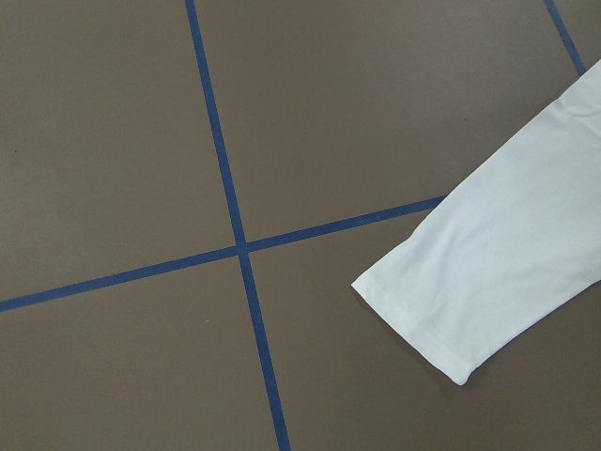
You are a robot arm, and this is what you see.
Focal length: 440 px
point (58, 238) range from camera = 42.9 cm
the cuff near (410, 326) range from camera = 40.5 cm
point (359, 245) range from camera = 42.6 cm
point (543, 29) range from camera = 48.8 cm
